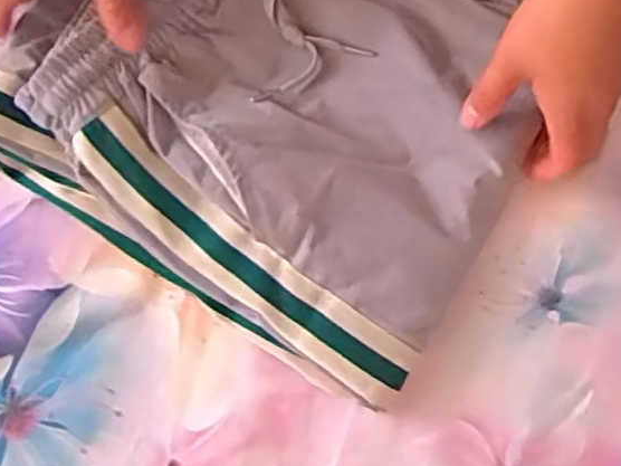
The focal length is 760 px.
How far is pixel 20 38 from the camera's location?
0.484m

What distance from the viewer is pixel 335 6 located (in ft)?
1.512

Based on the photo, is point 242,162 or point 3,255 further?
point 3,255

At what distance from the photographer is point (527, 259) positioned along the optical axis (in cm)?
47.6

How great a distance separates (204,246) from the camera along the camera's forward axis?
458 millimetres

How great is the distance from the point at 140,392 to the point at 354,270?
0.152 m

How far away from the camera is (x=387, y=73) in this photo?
463 millimetres

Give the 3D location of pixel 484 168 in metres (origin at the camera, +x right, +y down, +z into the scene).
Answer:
(0.105, -0.039, 0.452)

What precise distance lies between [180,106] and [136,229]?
0.078 metres

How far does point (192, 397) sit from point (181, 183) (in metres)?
0.130

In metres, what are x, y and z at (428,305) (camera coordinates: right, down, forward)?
(0.070, 0.042, 0.450)

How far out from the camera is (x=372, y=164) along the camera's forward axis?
455 mm

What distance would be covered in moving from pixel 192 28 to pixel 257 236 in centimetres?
13.8

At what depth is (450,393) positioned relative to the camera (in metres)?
0.477

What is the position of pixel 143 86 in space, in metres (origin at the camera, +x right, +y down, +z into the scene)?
(-0.100, -0.089, 0.459)

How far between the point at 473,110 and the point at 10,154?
0.283 meters

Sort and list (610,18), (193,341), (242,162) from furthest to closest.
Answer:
(193,341)
(242,162)
(610,18)

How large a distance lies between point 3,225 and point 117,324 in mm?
97

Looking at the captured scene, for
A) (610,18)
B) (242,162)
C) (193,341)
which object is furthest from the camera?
(193,341)

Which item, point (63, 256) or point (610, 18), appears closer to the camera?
point (610, 18)

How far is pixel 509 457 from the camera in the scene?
0.470 metres

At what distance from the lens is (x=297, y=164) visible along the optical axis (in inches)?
17.51

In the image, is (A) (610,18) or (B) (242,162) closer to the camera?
(A) (610,18)
